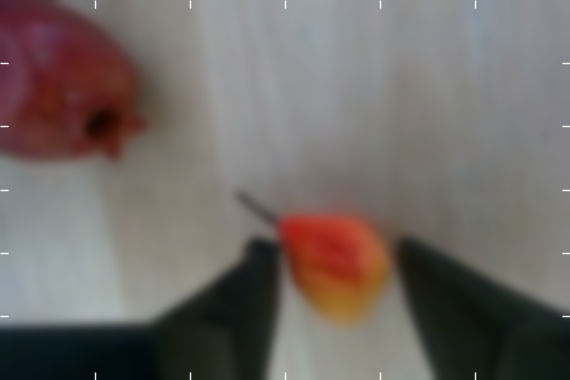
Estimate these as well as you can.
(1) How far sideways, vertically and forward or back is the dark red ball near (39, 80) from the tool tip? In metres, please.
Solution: Left by 0.074 m; up by 0.052 m; back by 0.010 m.
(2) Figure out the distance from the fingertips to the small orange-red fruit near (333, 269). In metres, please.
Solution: 0.017 m.
